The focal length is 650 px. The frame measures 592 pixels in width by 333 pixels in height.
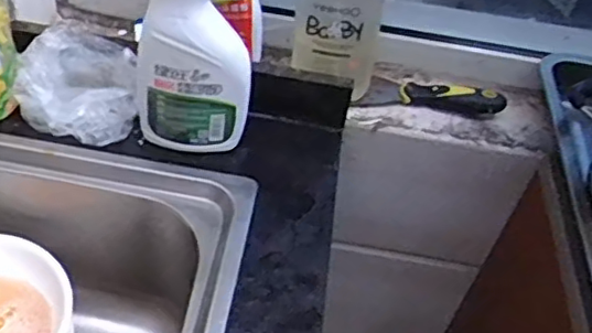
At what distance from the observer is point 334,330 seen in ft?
3.107

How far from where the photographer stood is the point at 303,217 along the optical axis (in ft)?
1.893

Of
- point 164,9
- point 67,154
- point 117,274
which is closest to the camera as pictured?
point 164,9

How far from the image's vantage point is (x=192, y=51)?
0.540 metres

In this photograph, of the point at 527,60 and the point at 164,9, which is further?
the point at 527,60

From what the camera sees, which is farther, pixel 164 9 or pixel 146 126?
pixel 146 126

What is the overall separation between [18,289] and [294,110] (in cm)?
31.9

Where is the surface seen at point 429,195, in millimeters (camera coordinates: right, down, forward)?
(149, 33, 738)

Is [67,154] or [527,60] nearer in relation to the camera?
[67,154]

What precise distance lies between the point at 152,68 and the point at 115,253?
0.200 metres

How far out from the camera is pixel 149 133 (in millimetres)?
608

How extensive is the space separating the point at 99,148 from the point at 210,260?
16.0 centimetres

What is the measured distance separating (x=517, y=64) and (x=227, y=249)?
409 millimetres

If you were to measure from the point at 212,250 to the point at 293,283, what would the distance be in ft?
0.247

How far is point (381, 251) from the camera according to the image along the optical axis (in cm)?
82.5

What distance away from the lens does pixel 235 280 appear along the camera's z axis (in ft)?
1.705

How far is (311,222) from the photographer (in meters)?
0.575

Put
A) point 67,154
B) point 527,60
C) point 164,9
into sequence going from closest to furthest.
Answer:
point 164,9 → point 67,154 → point 527,60

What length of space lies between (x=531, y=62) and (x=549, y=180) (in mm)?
158

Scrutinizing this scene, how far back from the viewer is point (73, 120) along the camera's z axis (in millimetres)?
617

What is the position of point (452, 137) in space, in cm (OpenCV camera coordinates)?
(16.5, -3.1, 70.3)

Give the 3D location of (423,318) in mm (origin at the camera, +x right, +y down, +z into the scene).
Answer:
(176, 210, 911)

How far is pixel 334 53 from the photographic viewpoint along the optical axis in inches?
26.41
